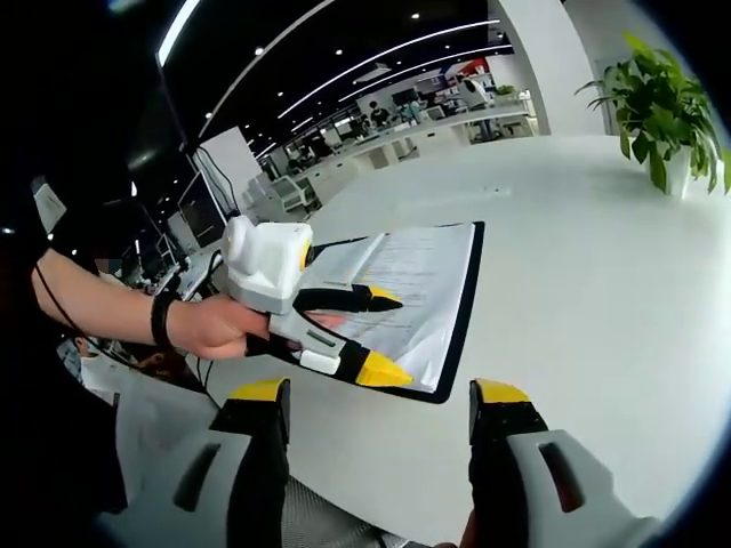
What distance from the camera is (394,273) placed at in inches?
14.37

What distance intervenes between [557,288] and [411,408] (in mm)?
211

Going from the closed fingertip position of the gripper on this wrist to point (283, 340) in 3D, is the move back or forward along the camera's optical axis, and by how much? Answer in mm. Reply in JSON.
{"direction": "forward", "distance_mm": 65}

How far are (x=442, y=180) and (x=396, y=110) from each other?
5494mm

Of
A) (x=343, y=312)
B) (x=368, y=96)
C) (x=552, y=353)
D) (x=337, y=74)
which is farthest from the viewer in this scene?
(x=368, y=96)

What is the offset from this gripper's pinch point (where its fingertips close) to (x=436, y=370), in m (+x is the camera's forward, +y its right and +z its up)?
(0.090, 0.055, -0.026)

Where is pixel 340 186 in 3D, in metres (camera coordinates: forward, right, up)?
(2.771, -0.416, 1.129)

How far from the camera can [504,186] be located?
464 mm

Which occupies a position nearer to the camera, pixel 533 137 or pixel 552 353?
pixel 552 353

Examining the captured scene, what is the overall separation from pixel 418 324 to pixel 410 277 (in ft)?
0.31

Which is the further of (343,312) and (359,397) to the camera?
(343,312)

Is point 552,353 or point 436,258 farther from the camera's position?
point 436,258

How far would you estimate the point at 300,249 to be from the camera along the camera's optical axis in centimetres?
18.8

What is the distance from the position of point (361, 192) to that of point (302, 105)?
5.36 m

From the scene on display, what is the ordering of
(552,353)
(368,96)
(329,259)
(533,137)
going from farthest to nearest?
(368,96) → (533,137) → (329,259) → (552,353)

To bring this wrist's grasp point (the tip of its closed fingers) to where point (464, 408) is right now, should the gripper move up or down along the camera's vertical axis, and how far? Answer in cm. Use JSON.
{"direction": "down", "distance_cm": 5.3}

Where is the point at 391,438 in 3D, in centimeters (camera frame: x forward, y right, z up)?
(18.6, 1.5, -14.7)

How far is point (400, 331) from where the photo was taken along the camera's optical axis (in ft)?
0.89

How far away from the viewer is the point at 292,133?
464.2 centimetres

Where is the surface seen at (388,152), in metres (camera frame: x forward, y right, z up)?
(3.089, 0.196, 1.802)

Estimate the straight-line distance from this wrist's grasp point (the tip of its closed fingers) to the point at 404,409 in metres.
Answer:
0.10

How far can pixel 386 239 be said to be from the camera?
1.511ft

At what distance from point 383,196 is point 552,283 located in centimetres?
59.4

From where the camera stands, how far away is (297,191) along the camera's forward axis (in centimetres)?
305.8

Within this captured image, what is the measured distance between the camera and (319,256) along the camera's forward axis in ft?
1.87

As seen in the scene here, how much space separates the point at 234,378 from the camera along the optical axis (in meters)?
0.34

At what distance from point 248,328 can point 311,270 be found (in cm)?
35.0
